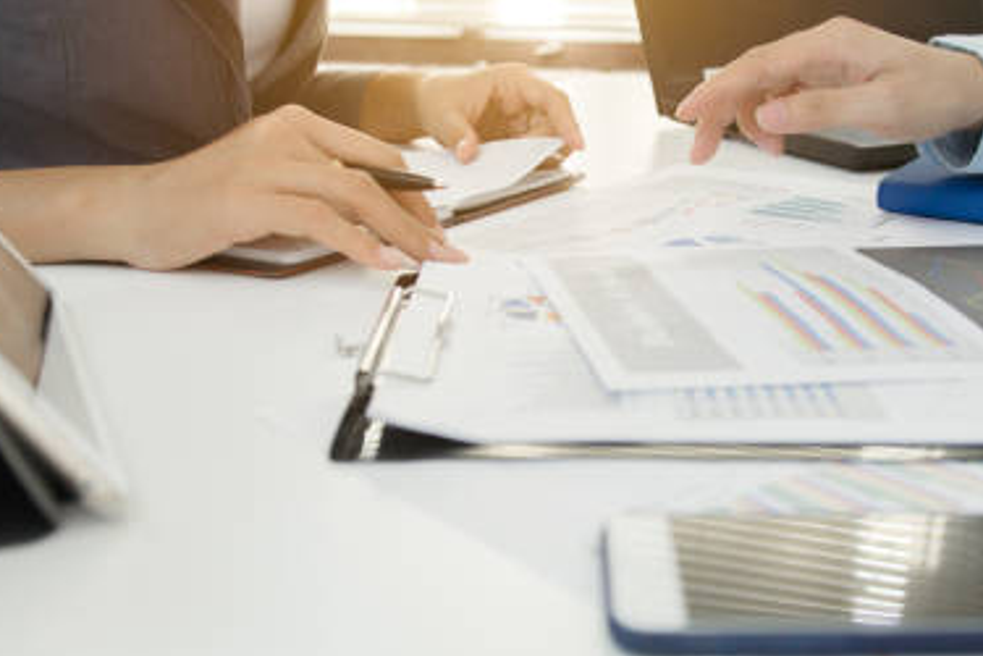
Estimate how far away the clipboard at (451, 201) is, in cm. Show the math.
Edges: (208, 264), (559, 149)
Real span ≈ 25.3 cm
Apparent span = √((559 - 208)² + (264 - 149)²) = 369 px
Focal length ≈ 1150 px
Depth = focal length · real span / apparent span = 1150 · 25.3 / 369 = 78.8 cm
